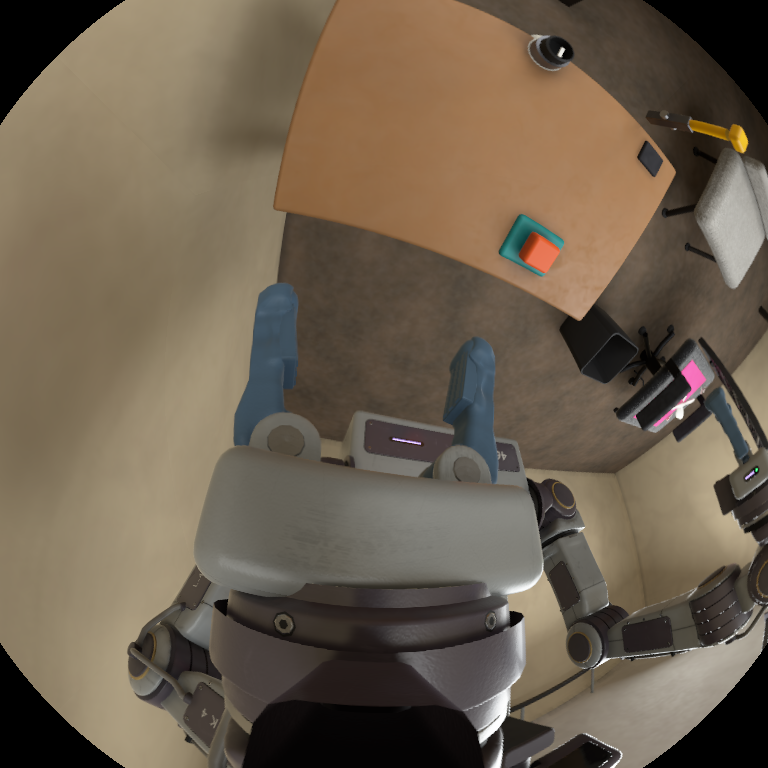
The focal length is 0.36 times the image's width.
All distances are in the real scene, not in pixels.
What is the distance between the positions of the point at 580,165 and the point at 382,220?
0.32 meters

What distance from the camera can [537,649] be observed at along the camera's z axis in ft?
4.59

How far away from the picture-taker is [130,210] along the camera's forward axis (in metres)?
0.22

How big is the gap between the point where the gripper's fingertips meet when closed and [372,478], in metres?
0.08

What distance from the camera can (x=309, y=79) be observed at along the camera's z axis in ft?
0.63

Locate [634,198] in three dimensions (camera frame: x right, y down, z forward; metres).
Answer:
(0.422, -0.312, 0.257)

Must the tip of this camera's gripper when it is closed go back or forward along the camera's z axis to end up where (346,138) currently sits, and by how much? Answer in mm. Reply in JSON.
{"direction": "forward", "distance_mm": 142}

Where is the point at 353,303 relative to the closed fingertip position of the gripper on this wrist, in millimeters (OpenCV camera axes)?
(-150, -374, 1219)

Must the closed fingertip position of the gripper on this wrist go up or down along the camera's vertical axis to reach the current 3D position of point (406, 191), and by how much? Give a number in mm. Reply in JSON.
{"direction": "up", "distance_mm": 240}

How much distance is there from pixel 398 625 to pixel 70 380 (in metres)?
0.44

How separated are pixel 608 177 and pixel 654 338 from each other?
1973 millimetres

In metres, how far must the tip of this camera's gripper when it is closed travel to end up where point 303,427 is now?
0.07

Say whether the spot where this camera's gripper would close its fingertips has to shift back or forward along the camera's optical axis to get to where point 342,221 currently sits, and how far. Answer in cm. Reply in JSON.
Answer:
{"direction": "forward", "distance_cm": 23.5}

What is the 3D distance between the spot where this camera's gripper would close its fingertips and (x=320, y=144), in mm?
337

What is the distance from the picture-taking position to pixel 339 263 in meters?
1.18

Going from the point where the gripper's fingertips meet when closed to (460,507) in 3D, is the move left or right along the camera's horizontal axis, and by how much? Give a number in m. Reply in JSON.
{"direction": "right", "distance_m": 0.017}

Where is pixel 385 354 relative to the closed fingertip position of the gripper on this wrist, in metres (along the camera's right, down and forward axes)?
(0.010, -0.144, 1.468)

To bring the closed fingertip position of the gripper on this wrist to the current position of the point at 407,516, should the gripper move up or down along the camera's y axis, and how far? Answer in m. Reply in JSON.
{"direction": "down", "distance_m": 0.049}

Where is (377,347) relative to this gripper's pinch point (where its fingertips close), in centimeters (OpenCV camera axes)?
(-3.5, -17.9, 143.0)

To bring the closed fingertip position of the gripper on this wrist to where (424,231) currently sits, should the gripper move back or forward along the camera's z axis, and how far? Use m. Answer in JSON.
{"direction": "forward", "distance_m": 0.245}
